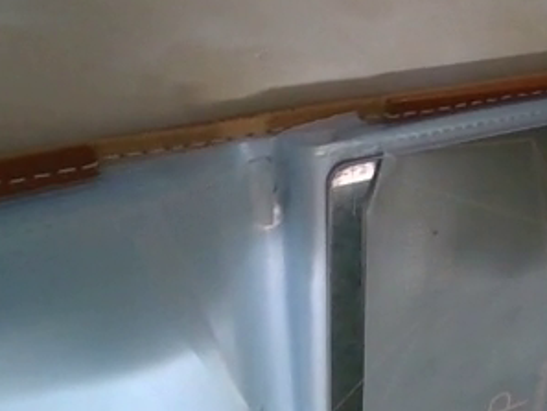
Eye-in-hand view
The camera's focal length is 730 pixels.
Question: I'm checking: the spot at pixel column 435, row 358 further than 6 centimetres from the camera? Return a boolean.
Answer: true

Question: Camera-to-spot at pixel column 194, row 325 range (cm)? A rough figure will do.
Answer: 12 centimetres

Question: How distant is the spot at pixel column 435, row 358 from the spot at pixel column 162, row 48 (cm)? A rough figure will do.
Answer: 7 centimetres

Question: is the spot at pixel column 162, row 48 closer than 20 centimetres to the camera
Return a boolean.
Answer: true

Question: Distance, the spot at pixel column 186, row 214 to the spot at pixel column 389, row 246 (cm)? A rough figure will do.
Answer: 3 centimetres

